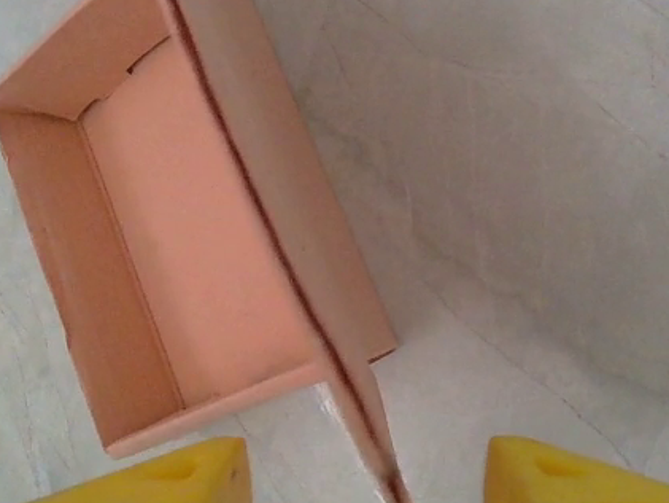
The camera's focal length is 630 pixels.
What's the difference between how far the surface at (123, 230) is and how far the surface at (425, 175) is from the camera?
About 6.5 centimetres

Tell which is farther away: the surface at (27, 118) or the surface at (566, 59).
The surface at (27, 118)

distance from camera to the surface at (463, 290)?
About 20.0 centimetres

Is the surface at (618, 137) located more distant from the camera compared to the surface at (248, 223)? Return a boolean.
False

